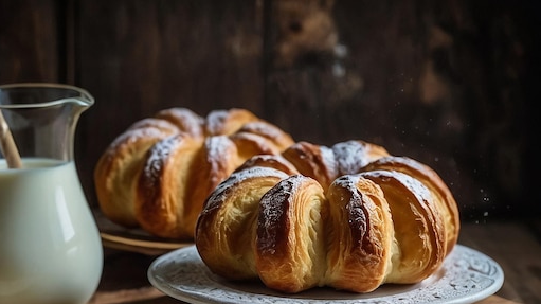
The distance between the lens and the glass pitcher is one hundred ten centimetres.
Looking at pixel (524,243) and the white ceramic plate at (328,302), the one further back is pixel (524,243).
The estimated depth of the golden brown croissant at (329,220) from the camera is one hundred seven centimetres.
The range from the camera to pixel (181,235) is one hundred thirty centimetres.
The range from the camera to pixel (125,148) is one hundred thirty-three centimetres.
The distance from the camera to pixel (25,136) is one hundred eleven centimetres.
